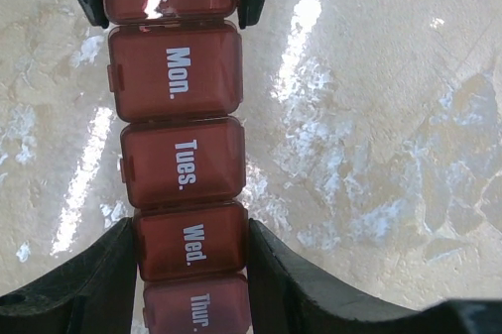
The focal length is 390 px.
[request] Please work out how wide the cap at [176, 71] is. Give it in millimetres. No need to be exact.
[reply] 26 mm.
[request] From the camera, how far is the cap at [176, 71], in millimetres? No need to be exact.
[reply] 116 mm.
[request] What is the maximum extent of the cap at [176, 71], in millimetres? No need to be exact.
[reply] 40 mm.
